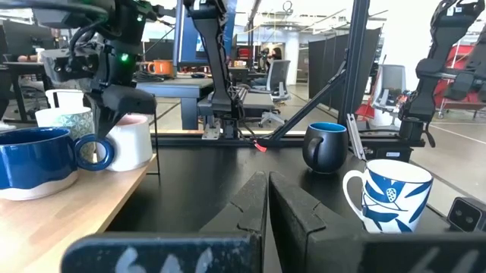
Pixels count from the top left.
Q1. If the robot pushed the blue-and-white leaf-print mug at pixel 396,192 sideways toward the dark blue mug at pixel 33,164, would it push to the right or left, as seen by the camera?
A1. left

Q2. If I tell you to grab whichever is farther left in the image, which do you take, the dark blue mug at pixel 33,164 or the blue-and-white leaf-print mug at pixel 396,192?
A2. the dark blue mug

